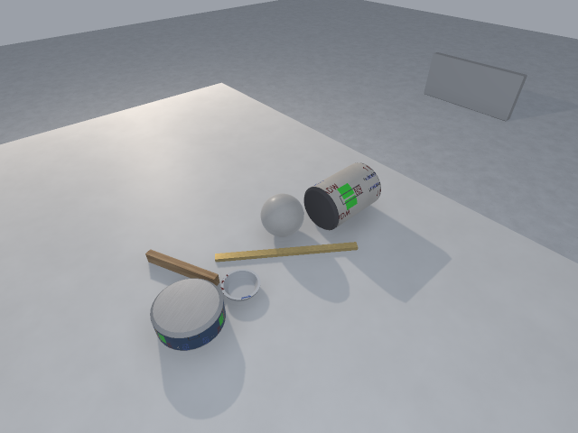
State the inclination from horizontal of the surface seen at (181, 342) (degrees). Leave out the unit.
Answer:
89
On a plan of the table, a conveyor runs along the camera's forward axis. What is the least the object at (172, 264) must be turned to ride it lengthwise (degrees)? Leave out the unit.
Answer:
65
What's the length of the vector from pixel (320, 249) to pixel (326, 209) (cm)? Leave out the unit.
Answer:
6.0
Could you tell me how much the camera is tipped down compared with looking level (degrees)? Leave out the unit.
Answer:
40
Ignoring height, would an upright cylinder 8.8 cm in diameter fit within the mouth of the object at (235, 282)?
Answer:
no
